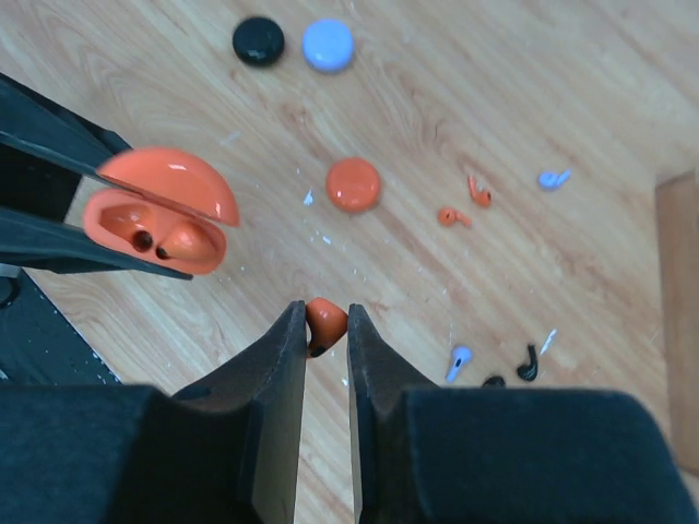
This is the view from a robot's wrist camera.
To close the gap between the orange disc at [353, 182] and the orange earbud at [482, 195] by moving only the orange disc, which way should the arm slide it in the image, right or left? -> Right.
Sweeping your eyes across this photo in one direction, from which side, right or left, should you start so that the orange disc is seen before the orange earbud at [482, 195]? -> Left.
